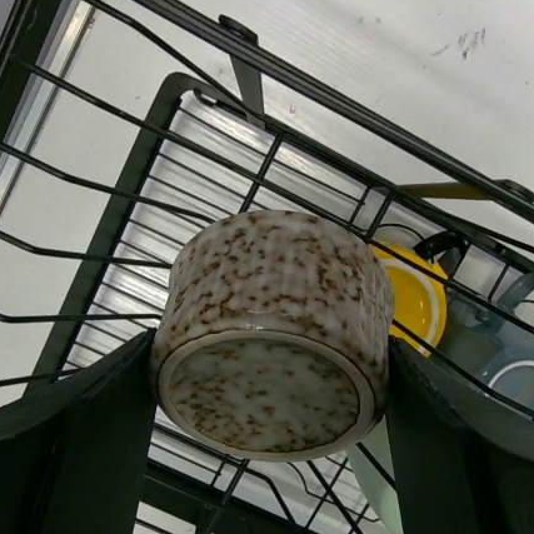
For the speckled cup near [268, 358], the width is 57 mm.
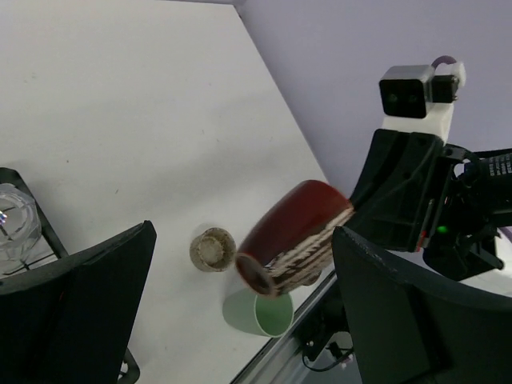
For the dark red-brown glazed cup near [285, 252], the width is 57 mm.
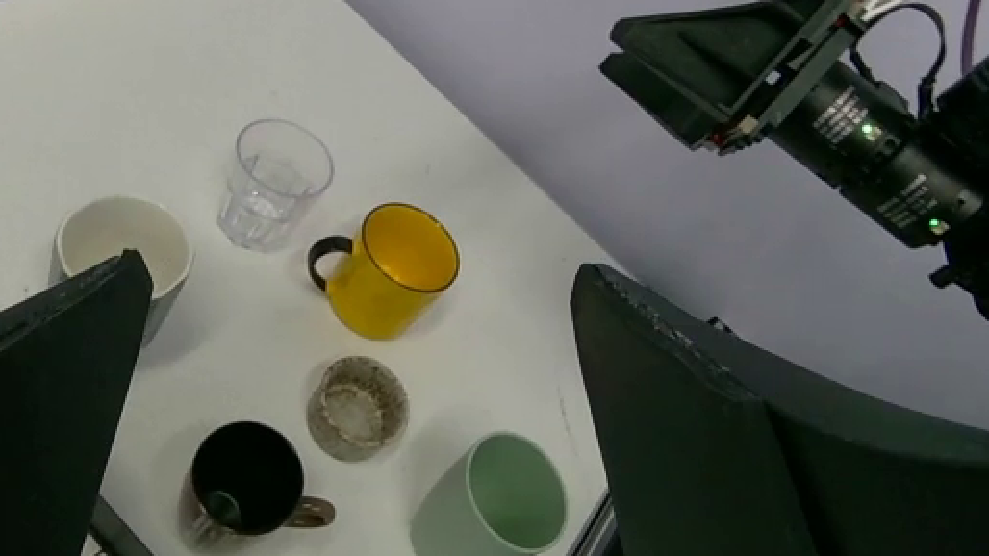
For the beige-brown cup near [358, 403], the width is 77 mm.
